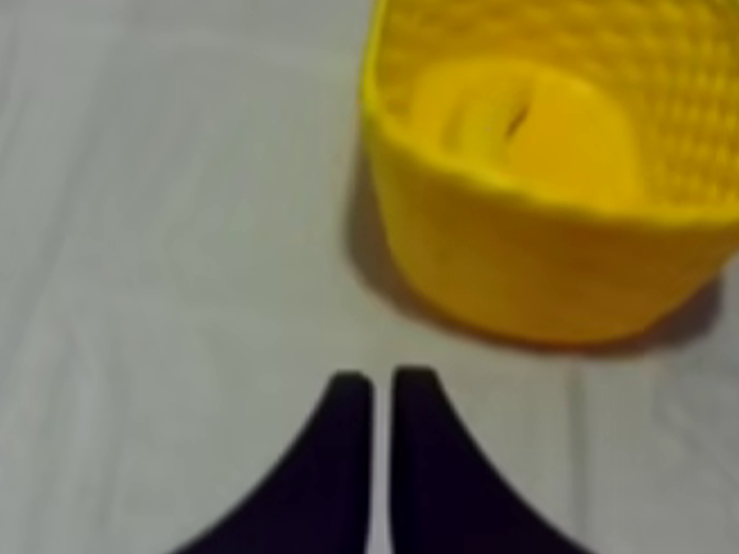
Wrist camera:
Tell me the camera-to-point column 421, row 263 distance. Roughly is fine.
35 cm or so.
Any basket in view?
yes
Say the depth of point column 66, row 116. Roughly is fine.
It's 41 cm away.
